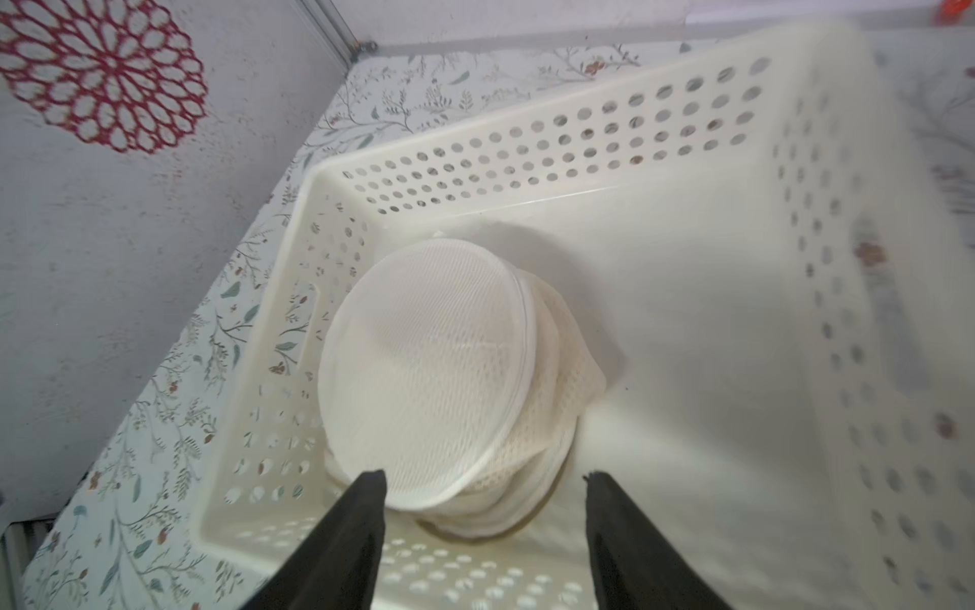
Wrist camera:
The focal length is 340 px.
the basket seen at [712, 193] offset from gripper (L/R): right by 6.0 inches
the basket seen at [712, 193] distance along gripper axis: 6.8 inches
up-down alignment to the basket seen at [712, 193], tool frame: up by 1.7 inches
